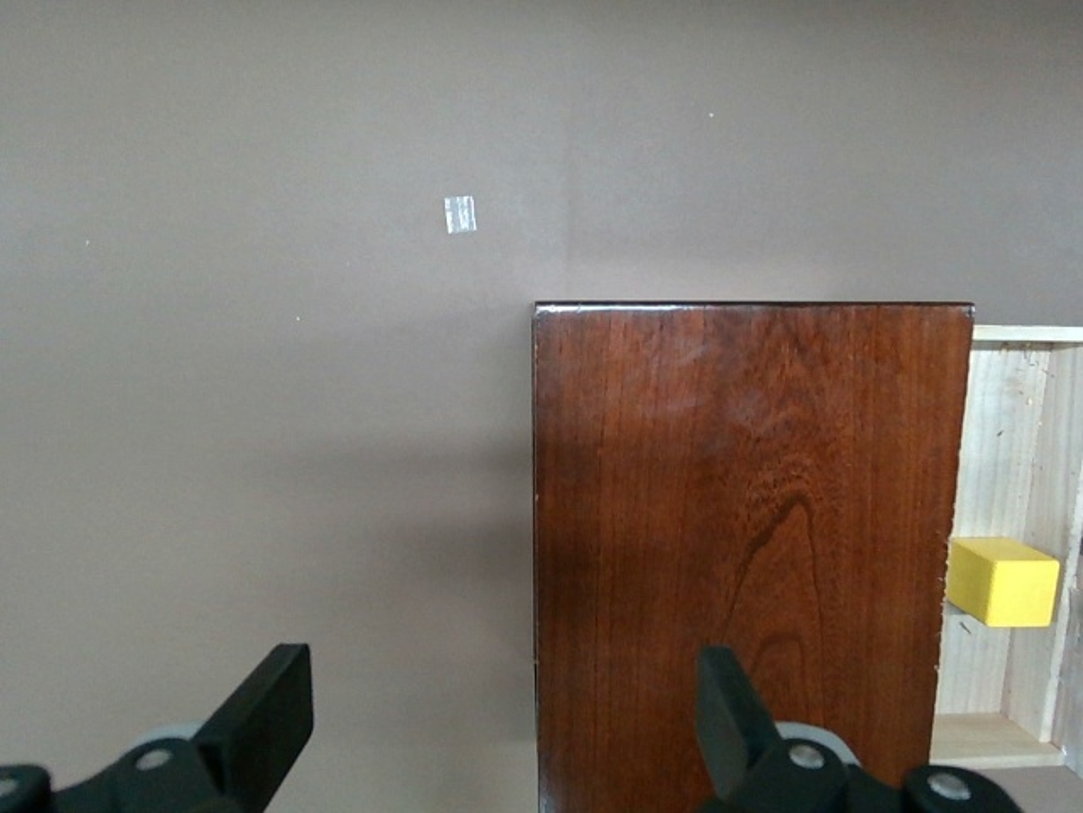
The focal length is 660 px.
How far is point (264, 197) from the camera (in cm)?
55.1
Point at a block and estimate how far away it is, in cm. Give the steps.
Location: (1002, 581)
Endpoints: (1003, 537), (1003, 627)
Size in pixels = 627 - 537 = 90 px
Actual size ~ 6.8 cm
Distance from the camera = focal length * actual size / size in pixels = 660 * 6.8 / 90 = 49.9 cm
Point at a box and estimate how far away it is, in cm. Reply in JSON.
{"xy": [747, 507], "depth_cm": 39.1}
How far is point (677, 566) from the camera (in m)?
0.395
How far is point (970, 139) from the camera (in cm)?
56.9
